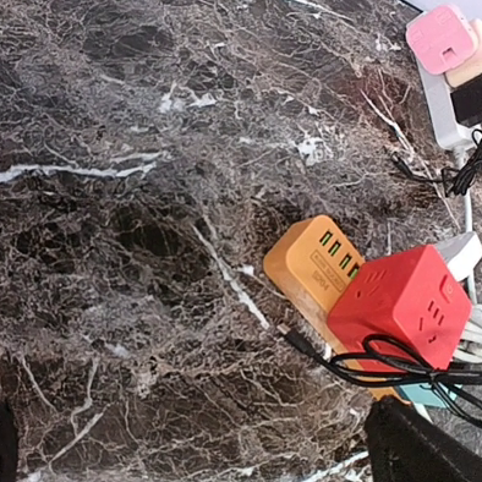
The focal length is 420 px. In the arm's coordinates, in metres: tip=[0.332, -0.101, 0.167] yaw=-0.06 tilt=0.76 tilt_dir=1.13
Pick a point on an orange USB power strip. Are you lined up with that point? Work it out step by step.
Orange USB power strip: pixel (313, 263)
Where the gripper would land, going straight down: (109, 367)
Gap right in the image ≈ 0.118 m
Gap up in the image ≈ 0.060 m
Image right, in the arm's axes = (cos(yaw), sin(yaw)) = (cos(-0.06), sin(-0.06)) = (0.998, -0.060)
Image up, in the arm's axes = (-sin(yaw), cos(yaw)) = (0.060, 0.998)
Move = gap right × image right + gap up × image up = 0.118 × (0.998, -0.060) + 0.060 × (0.060, 0.998) = (0.121, 0.053) m
Goal = tip + move = (0.332, -0.101) + (0.121, 0.053) = (0.453, -0.048) m
Length of the move = √(0.121² + 0.053²) = 0.132 m
Lined up (within 0.02 m)? 0.132 ≥ 0.02, so no
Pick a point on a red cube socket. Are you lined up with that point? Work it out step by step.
Red cube socket: pixel (403, 296)
Where the gripper would land, going straight down: (109, 367)
Gap right in the image ≈ 0.139 m
Gap up in the image ≈ 0.034 m
Image right, in the arm's axes = (cos(yaw), sin(yaw)) = (cos(-0.06), sin(-0.06)) = (0.998, -0.060)
Image up, in the arm's axes = (-sin(yaw), cos(yaw)) = (0.060, 0.998)
Move = gap right × image right + gap up × image up = 0.139 × (0.998, -0.060) + 0.034 × (0.060, 0.998) = (0.141, 0.026) m
Goal = tip + move = (0.332, -0.101) + (0.141, 0.026) = (0.473, -0.075) m
Length of the move = √(0.141² + 0.026²) = 0.143 m
Lined up (within 0.02 m)? 0.143 ≥ 0.02, so no
